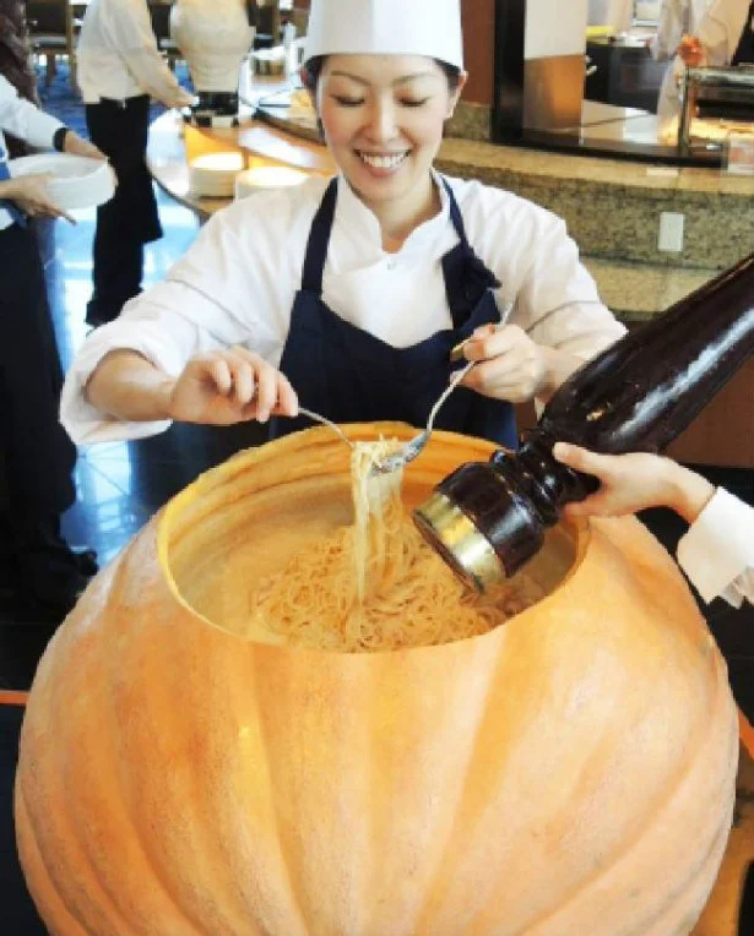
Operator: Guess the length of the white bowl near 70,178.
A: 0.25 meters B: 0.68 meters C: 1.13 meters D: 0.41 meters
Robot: A
